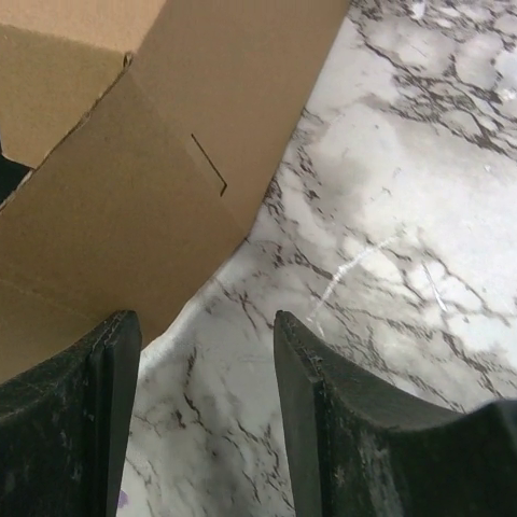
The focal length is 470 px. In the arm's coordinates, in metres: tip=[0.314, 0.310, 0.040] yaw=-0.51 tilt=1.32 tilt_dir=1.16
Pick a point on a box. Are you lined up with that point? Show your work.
Box: pixel (150, 91)
Going straight down, the gripper lands at: (233, 340)
Gap right in the image ≈ 0.012 m (measured in the arm's xy plane; from this camera angle, the point appears left of the landing spot)
Gap up in the image ≈ 0.039 m
Image right, in the arm's axes = (cos(yaw), sin(yaw)) = (cos(-0.51), sin(-0.51)) = (0.873, -0.488)
Image up, in the arm's axes = (-sin(yaw), cos(yaw)) = (0.488, 0.873)
Move = gap right * image right + gap up * image up = 0.012 * (0.873, -0.488) + 0.039 * (0.488, 0.873) = (0.030, 0.028) m
Goal = tip + move = (0.314, 0.310) + (0.030, 0.028) = (0.344, 0.338) m
Distance to move = sqrt(0.030^2 + 0.028^2) = 0.041 m
Lined up (within 0.02 m)? 0.041 >= 0.02, so no
